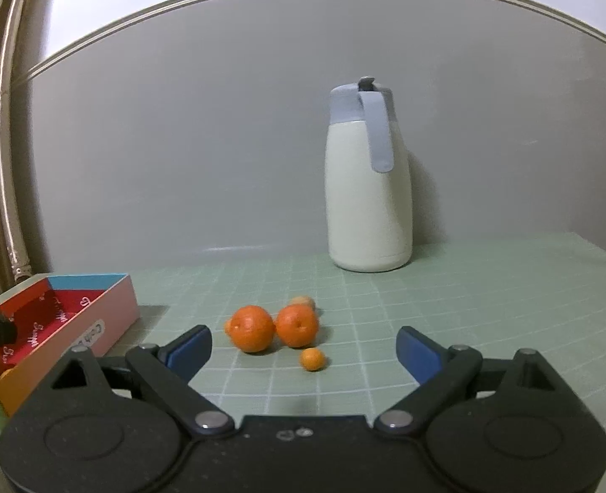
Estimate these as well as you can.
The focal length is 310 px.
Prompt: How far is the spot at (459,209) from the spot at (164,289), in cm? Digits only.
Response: 54.1

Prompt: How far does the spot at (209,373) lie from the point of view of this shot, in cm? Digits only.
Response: 25.1

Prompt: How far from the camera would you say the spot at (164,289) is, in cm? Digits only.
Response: 44.9

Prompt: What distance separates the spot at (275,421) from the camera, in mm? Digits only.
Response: 56

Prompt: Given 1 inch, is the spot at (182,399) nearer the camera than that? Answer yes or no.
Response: No

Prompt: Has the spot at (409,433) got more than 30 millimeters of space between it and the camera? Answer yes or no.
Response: Yes

